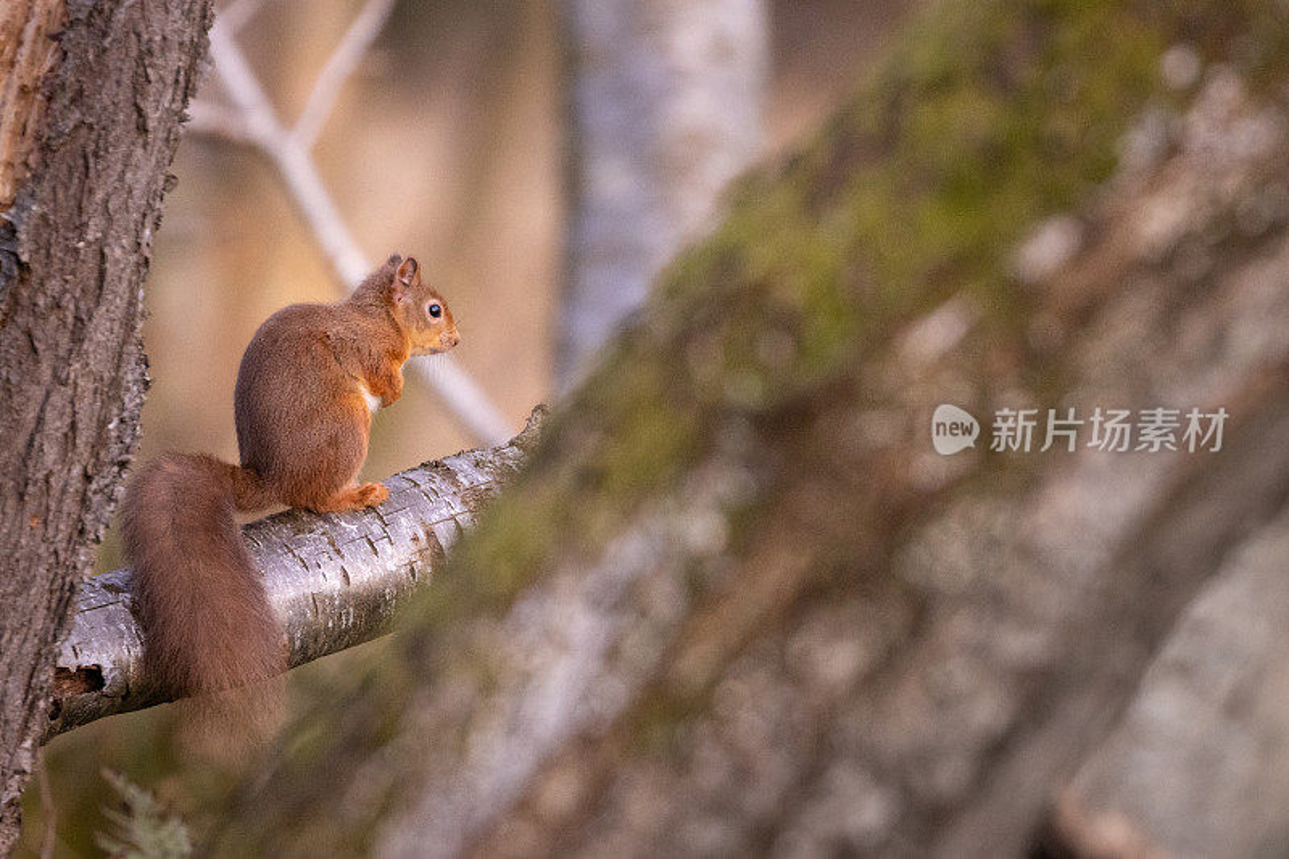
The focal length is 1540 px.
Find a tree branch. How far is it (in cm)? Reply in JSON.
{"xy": [302, 580], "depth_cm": 90.2}
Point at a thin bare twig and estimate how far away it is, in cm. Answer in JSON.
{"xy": [324, 207], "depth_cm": 167.7}
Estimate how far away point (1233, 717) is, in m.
0.87
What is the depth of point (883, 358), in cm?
50.9
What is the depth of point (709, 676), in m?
0.52
